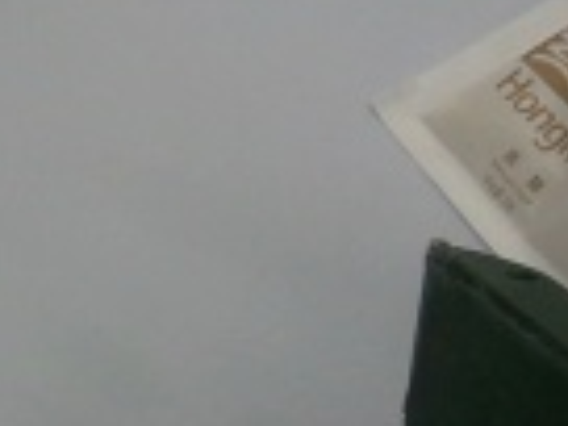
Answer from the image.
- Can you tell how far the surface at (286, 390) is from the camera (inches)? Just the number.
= 6.7
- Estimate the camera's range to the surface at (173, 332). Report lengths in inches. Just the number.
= 6.9
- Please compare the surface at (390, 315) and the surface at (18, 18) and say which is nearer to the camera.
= surface at (390, 315)
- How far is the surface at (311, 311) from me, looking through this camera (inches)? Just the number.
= 7.1
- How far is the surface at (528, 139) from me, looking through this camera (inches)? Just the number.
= 7.8
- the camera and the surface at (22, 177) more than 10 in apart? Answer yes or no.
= no
